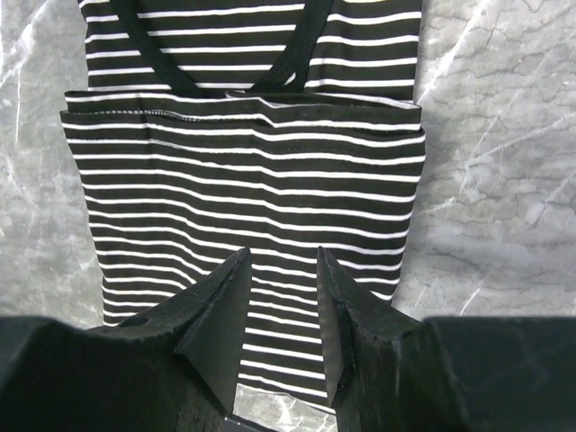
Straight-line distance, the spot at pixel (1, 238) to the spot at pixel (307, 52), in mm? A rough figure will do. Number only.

320

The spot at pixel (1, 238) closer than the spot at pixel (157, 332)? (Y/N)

N.

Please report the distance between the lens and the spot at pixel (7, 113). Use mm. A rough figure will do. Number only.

270

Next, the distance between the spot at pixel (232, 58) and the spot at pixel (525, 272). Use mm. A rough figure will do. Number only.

190

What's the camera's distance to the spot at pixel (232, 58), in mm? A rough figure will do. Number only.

196

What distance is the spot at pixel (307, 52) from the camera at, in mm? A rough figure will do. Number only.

180

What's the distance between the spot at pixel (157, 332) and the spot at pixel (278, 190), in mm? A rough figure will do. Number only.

138

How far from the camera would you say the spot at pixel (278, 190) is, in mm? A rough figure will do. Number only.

196

